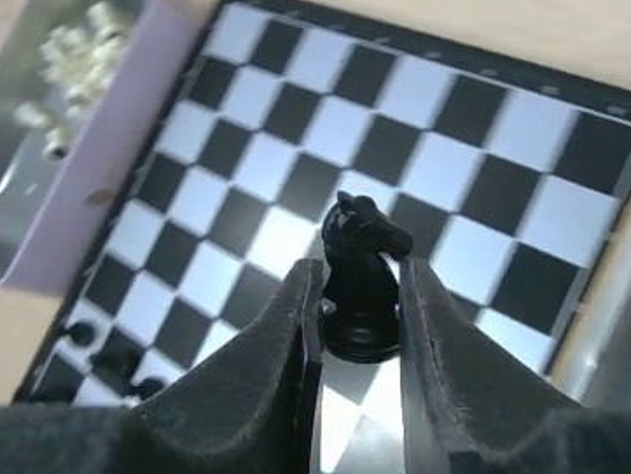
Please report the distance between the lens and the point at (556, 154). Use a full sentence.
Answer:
The photo places the point at (556, 154) at a depth of 31.9cm.
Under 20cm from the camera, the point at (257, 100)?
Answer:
no
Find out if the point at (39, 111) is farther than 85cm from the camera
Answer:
no
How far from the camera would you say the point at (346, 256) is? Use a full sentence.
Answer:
The camera sees the point at (346, 256) at a depth of 14.1cm.
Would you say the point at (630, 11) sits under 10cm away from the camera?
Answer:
no
